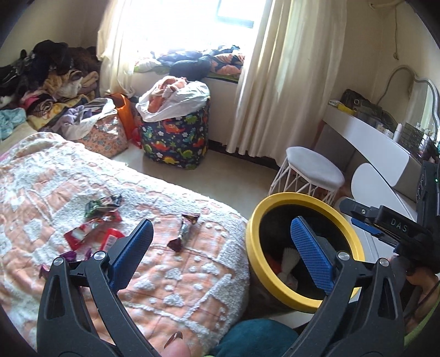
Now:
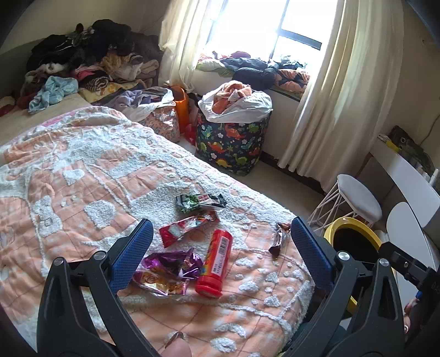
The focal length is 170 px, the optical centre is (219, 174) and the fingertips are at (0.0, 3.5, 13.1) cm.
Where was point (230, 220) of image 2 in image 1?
[134, 218]
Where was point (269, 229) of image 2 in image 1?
[174, 222]
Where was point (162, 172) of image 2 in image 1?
[77, 183]
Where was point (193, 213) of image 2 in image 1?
[95, 216]
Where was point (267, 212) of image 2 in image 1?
[174, 204]
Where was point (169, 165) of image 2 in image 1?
[84, 175]
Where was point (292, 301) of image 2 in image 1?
[202, 300]
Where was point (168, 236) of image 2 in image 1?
[72, 240]
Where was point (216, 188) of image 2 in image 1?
[123, 188]
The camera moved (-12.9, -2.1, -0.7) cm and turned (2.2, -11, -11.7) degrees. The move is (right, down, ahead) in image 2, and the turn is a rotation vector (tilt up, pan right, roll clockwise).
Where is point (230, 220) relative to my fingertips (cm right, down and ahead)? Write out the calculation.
In image 1: (134, 218)
Lens distortion: too large to triangulate
Estimated depth ≈ 28.9 cm
Right of the camera ≈ 1.9 cm
Down from the camera ≈ 8.0 cm
From the fingertips = (right, down, depth) - fingertips = (1.9, 8.0, 28.9) - (0.0, 3.5, 13.1) = (1.9, 4.5, 15.8) cm
Would the fingertips close on that exact spot? no
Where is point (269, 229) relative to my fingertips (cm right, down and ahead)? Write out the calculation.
In image 1: (174, 222)
Lens distortion: too large to triangulate
Estimated depth ≈ 28.6 cm
Right of the camera ≈ 8.9 cm
Down from the camera ≈ 9.9 cm
From the fingertips = (right, down, depth) - fingertips = (8.9, 9.9, 28.6) - (0.0, 3.5, 13.1) = (8.9, 6.4, 15.5) cm
Would the fingertips close on that exact spot? no
